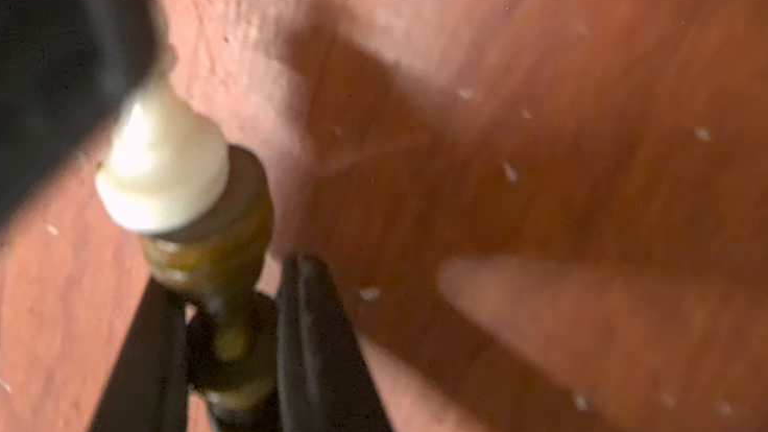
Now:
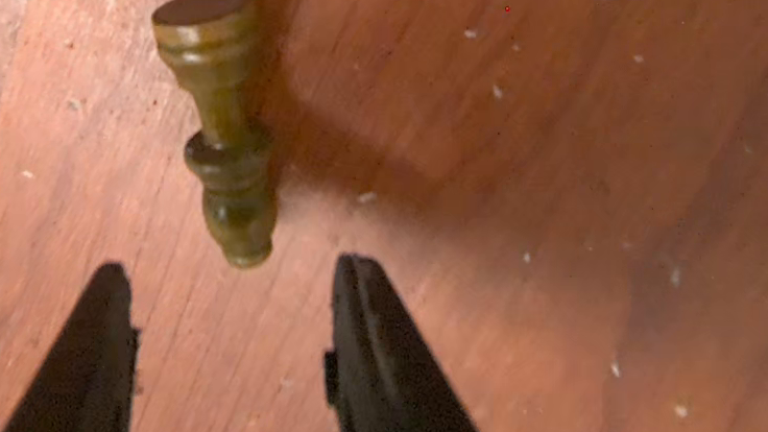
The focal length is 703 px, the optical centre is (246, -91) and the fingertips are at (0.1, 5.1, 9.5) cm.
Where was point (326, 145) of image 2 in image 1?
[315, 225]
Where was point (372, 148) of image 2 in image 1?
[368, 232]
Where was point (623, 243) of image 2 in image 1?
[719, 406]
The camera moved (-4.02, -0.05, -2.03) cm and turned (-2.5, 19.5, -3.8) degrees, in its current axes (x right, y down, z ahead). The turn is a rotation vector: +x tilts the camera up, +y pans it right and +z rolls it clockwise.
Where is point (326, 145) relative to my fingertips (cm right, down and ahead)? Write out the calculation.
Match in image 1: (315, 225)
Lens distortion: small
Without the rotation = (315, 225) rotated by (2.5, -19.5, 3.8) degrees = (52, 193)
Disparity in x = 52 − 326 = -274 px
Pixels from centre = 52 − 246 = -194 px
Depth = (focal length × move right − pixels from centre × move ahead) / disparity = (703 × (-4.02) − (-194) × (-2.03)) / (-274) = (-2826.06 − 393.82) / (-274) = -3219.88 / (-274) = 11.8 cm
Right of the camera ≈ 1.4 cm
Down from the camera ≈ 3.7 cm
From the fingertips = (right, down, depth) − fingertips = (1.4, 3.7, 11.8) − (0.1, 5.1, 9.5) = (1.3, -1.4, 2.3) cm
Would closing now pinch that exact spot? no
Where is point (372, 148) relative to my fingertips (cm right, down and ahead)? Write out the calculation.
Match in image 1: (368, 232)
Lens distortion: small
Without the rotation = (368, 232) rotated by (2.5, -19.5, 3.8) degrees = (106, 196)
Disparity in x = 106 − 372 = -266 px
Pixels from centre = 106 − 246 = -140 px
Depth = (focal length × move right − pixels from centre × move ahead) / disparity = (703 × (-4.02) − (-140) × (-2.03)) / (-266) = (-2826.06 − 284.2) / (-266) = -3110.26 / (-266) = 11.7 cm
Right of the camera ≈ 2.1 cm
Down from the camera ≈ 3.7 cm
From the fingertips = (right, down, depth) − fingertips = (2.1, 3.7, 11.7) − (0.1, 5.1, 9.5) = (2.0, -1.4, 2.2) cm
Would closing now pinch that exact spot? no
